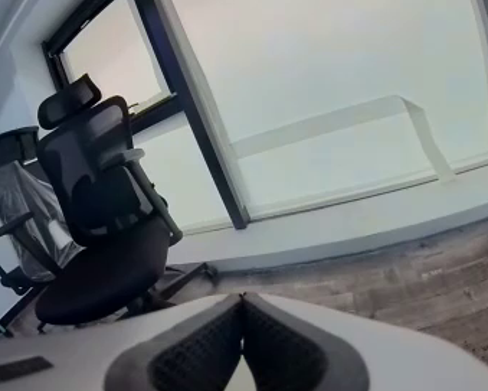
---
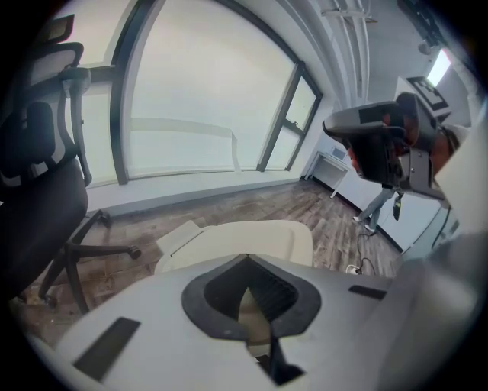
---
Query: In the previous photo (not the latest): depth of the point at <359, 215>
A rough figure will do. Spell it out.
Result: ninety-nine centimetres
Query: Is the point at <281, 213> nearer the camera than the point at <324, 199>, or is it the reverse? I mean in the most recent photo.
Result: the point at <281, 213>
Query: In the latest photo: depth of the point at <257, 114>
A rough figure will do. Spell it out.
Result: one hundred seventeen centimetres
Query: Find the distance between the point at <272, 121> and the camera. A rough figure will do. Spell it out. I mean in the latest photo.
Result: one hundred thirty-seven centimetres
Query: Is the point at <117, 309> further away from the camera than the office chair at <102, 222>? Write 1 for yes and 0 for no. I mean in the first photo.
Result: 0
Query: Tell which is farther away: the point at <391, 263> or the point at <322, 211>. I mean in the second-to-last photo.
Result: the point at <322, 211>
